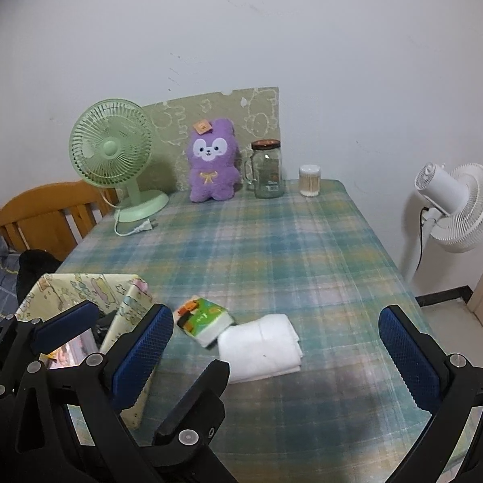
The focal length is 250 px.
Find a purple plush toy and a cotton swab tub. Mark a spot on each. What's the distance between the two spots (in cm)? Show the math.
Purple plush toy: pixel (212, 165), depth ≈ 60.1 cm
Cotton swab tub: pixel (310, 180), depth ≈ 61.2 cm
Offset in the image plane ≈ 25.0 cm
Depth offset = 61.2 - 60.1 = 1.1 cm
Distance = √(offset in the image plane² + depth offset²) = √(25.0² + 1.1²) = 25.0 cm
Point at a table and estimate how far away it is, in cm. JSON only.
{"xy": [277, 248], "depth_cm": 45.2}
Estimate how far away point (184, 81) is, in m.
0.560
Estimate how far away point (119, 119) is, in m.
0.432
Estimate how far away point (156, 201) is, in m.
0.637
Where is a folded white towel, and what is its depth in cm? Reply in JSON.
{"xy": [261, 347], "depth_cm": 25.5}
